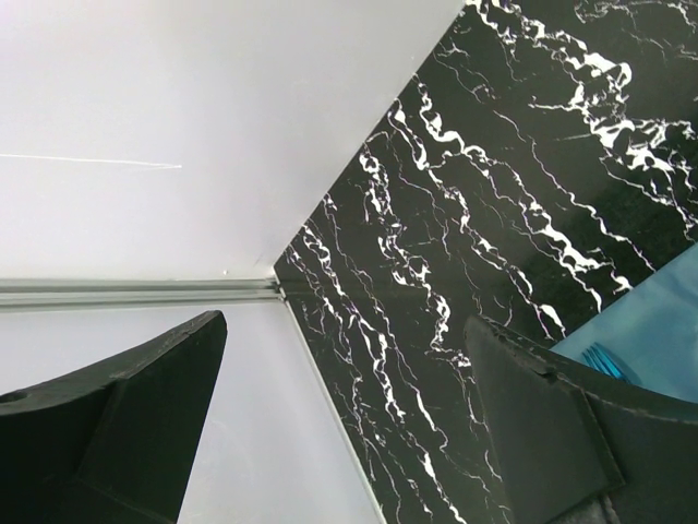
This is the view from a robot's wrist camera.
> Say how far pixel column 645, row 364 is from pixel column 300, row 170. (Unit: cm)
around 45.6 cm
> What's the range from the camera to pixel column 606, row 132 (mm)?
around 387 mm
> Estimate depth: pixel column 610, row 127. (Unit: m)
around 0.385 m
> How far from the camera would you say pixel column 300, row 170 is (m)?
around 0.597 m
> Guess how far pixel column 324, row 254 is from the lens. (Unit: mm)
around 663 mm
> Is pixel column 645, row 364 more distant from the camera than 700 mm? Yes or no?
no
